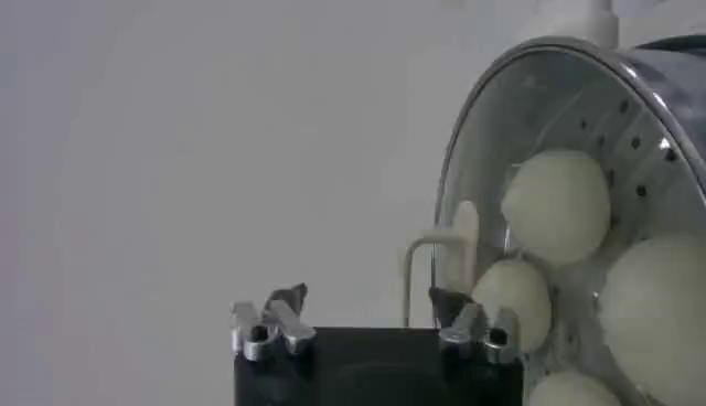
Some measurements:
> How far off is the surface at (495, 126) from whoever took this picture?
Around 26.8 cm.
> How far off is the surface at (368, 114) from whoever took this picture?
Around 56.6 cm.
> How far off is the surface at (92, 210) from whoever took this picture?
Around 58.0 cm.
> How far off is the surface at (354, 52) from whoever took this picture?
Around 55.3 cm.
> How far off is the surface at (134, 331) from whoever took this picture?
Around 59.1 cm.
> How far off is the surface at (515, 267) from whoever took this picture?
Around 30.2 cm.
